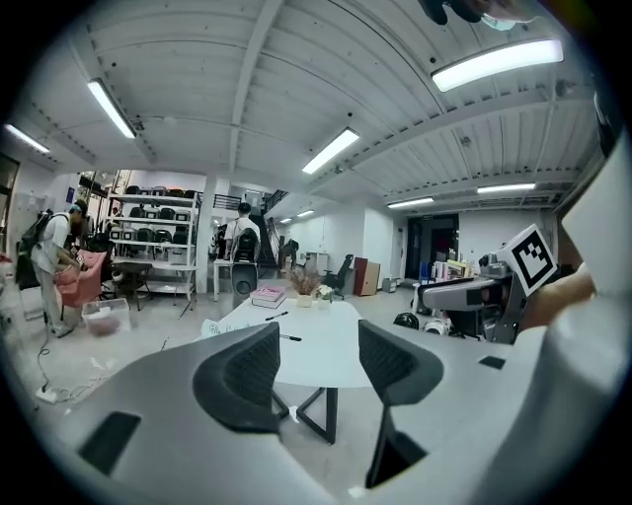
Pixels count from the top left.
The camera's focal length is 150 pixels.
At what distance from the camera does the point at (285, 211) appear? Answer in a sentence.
It's about 5.26 m away.
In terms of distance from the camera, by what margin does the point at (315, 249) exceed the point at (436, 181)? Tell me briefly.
Close to 2.56 m.
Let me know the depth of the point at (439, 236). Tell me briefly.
Somewhere near 4.00 m.
